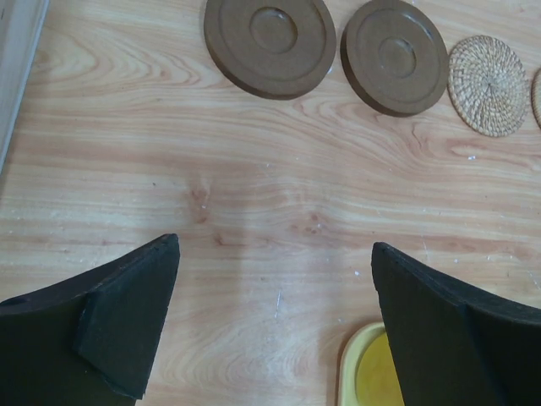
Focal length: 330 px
Along the approach vector, what's the offset from the TCP to the dark brown coaster located at (273, 46) in centimeters? Use a full sentence.
The approach depth from the fingertips to the dark brown coaster located at (273, 46) is about 18.6cm.
From the wrist camera, does the tan woven coaster located at (489, 89) show up left or right of the gripper? Use a full sentence.
With the gripper as reference, the tan woven coaster located at (489, 89) sits to the right.
What's the depth to the tan woven coaster located at (489, 89) in centimeters? Use a full sentence.
The depth of the tan woven coaster located at (489, 89) is 32.9cm.
For the dark brown coaster located at (273, 46), what's the left/right correction for the gripper in centimeters? Use a full sentence.
Measured left/right from the fingertips, the dark brown coaster located at (273, 46) sits 0.5cm left.
